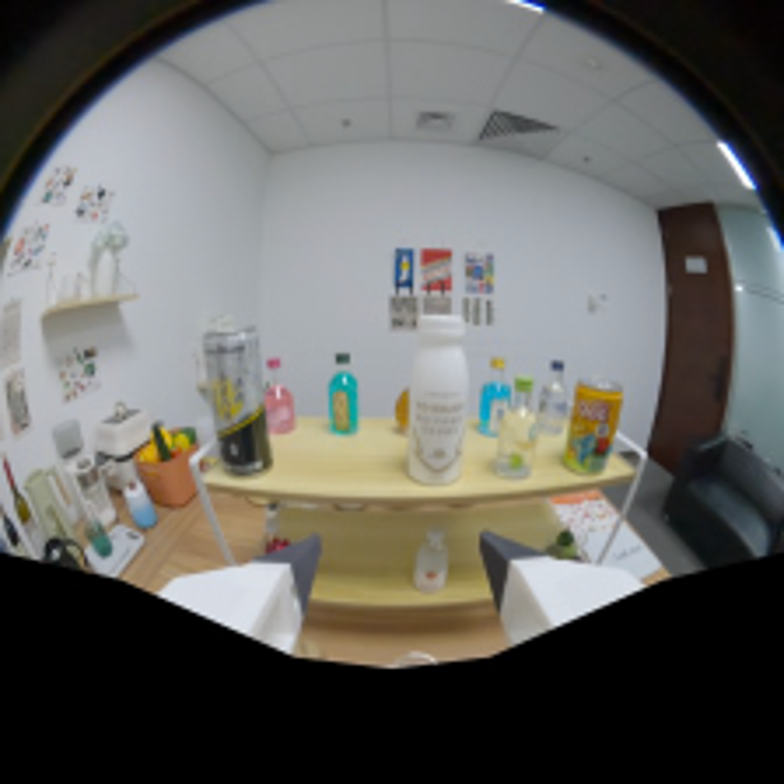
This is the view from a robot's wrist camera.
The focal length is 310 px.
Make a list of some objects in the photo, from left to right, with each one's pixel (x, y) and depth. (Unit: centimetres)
- orange basket: [173, 484]; 62.5 cm
- black beverage can: [232, 358]; 23.9 cm
- pink glass bottle: [278, 404]; 37.4 cm
- blue glass bottle: [344, 411]; 37.2 cm
- clear glass bottle: [432, 558]; 30.7 cm
- white bottle: [439, 386]; 24.6 cm
- clear glass bottle: [495, 397]; 36.1 cm
- clear glass bottle: [519, 428]; 26.0 cm
- clear glass bottle: [551, 400]; 35.9 cm
- yellow beverage can: [596, 407]; 24.4 cm

